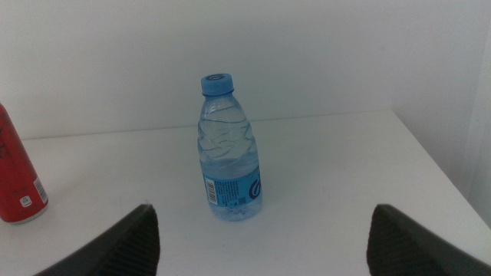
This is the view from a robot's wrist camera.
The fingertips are 17.2 centimeters off the work surface.
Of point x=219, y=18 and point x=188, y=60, point x=219, y=18 is higher.
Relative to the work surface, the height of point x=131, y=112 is 3.9 centimeters.
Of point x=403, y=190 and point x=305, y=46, point x=305, y=46 is higher.
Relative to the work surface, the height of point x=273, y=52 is 12.4 centimeters.
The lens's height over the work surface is 25.2 centimeters.
